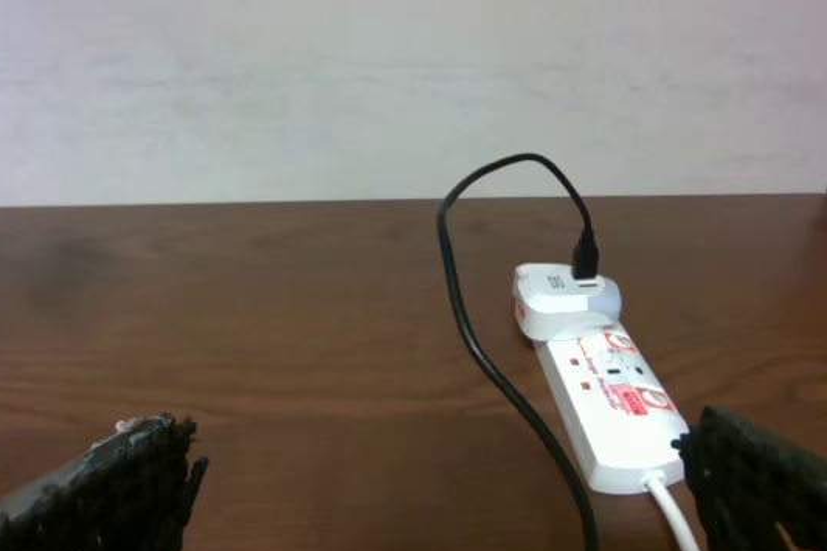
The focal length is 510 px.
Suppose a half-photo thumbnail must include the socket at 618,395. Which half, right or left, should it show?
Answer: right
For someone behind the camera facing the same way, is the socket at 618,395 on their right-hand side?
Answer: yes
